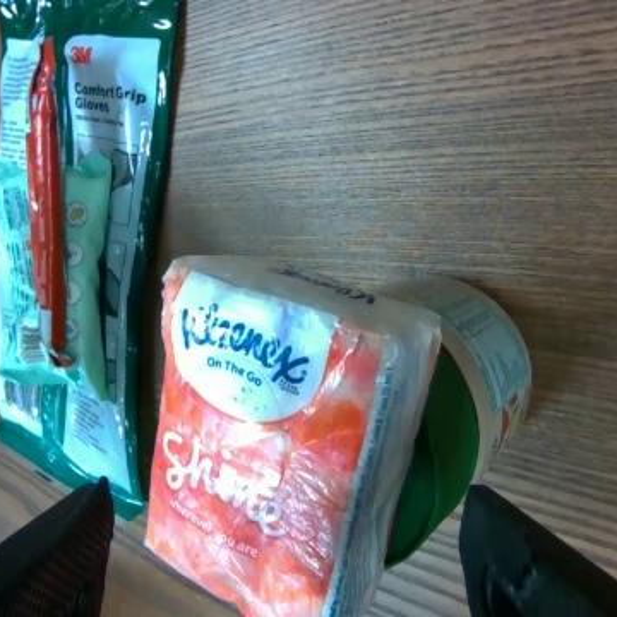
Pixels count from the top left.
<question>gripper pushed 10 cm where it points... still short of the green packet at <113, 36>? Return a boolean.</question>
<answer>True</answer>
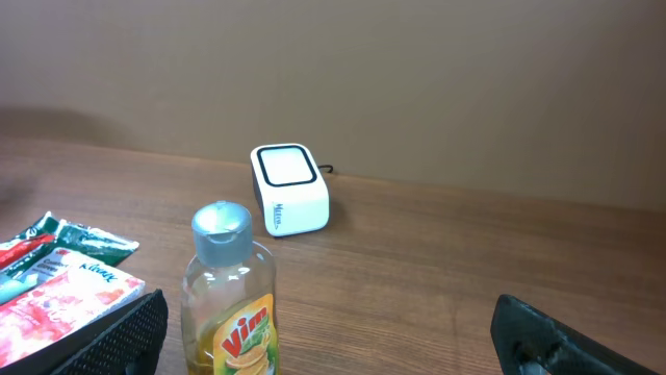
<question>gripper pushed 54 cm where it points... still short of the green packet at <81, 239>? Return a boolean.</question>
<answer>False</answer>
